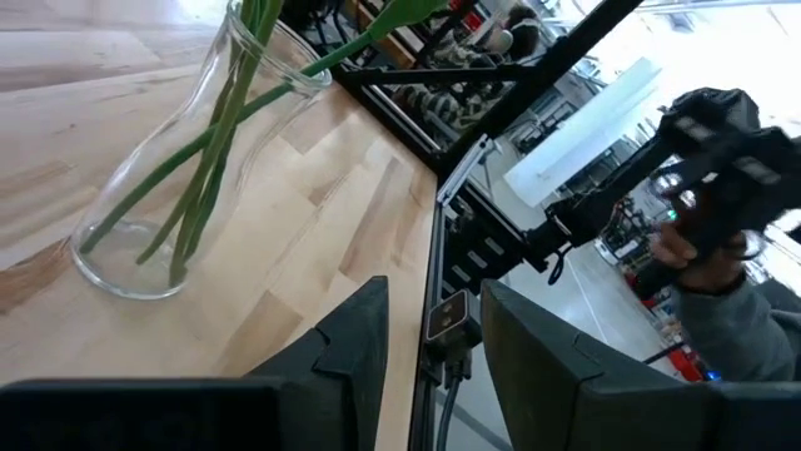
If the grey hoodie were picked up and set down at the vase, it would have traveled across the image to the left.
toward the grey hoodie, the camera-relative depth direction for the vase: farther
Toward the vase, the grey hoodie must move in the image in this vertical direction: up.
